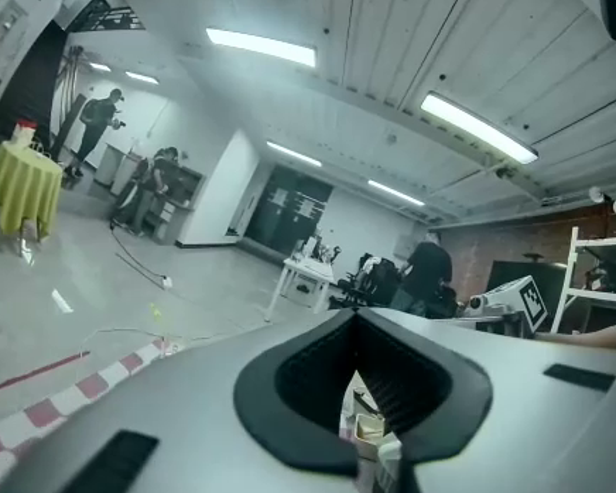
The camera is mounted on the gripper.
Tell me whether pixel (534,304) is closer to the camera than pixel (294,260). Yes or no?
Yes.
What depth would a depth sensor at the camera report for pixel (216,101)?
The camera is 3.38m from pixel (216,101).
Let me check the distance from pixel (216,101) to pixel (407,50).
Best guess: 3.56m.
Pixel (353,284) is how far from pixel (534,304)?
Roughly 4.02m.
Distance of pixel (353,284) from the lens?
4.14m from the camera.
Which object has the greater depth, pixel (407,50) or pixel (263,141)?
Pixel (263,141) is the farther one.
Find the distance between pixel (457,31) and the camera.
Somewhere near 0.79m.
